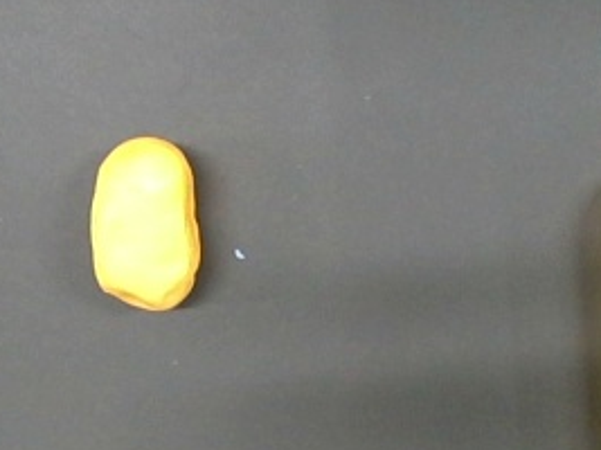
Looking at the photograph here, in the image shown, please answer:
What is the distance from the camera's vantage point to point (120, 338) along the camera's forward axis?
498mm

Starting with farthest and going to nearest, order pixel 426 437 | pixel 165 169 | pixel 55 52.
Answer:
pixel 426 437 → pixel 55 52 → pixel 165 169

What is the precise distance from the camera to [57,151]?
1.590ft

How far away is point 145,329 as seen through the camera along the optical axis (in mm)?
499

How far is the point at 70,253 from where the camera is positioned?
49.1cm

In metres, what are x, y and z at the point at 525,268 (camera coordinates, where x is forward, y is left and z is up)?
(0.508, -0.128, -0.025)

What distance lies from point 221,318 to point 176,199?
0.290ft

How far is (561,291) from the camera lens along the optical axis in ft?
1.674

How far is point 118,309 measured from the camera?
0.496m

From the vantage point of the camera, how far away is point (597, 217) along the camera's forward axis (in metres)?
0.507

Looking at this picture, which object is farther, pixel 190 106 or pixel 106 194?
pixel 190 106

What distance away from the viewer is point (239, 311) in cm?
50.1

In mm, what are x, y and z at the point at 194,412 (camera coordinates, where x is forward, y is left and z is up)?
(506, 62, -110)

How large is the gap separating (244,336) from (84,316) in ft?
0.305

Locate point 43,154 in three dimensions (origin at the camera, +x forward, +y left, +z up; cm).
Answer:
(48.4, 14.5, 4.0)

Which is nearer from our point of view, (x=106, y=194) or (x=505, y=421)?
(x=106, y=194)

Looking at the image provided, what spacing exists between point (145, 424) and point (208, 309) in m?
0.078

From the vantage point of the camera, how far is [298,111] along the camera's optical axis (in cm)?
49.0

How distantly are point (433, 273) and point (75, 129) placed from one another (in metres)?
0.219

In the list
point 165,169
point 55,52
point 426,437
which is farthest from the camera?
point 426,437

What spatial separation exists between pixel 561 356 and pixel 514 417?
4.5cm

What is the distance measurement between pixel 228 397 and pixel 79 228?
13.0 centimetres
